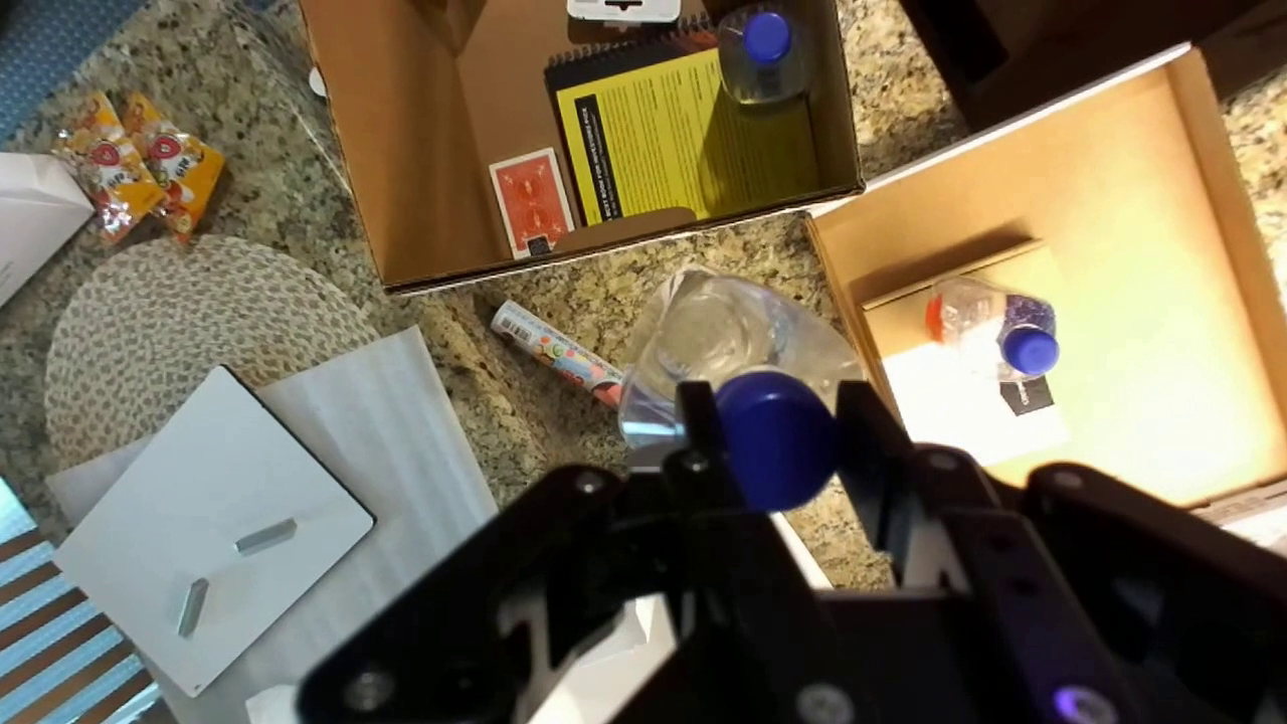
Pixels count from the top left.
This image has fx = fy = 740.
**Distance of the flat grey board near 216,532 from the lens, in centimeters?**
about 69.4 centimeters

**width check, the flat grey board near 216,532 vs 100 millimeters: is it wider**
yes

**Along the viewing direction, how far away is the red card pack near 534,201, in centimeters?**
about 69.5 centimeters

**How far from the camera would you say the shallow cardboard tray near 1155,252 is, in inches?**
about 25.4 inches

